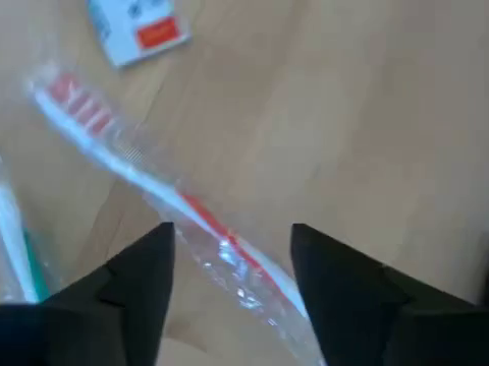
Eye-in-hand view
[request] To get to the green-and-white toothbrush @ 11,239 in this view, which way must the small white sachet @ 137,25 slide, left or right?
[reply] left
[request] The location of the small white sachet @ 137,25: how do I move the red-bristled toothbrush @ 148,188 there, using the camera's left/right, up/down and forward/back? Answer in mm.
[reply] left by 5 millimetres, then up by 69 millimetres, then back by 2 millimetres
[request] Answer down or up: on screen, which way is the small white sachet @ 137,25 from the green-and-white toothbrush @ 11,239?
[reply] up
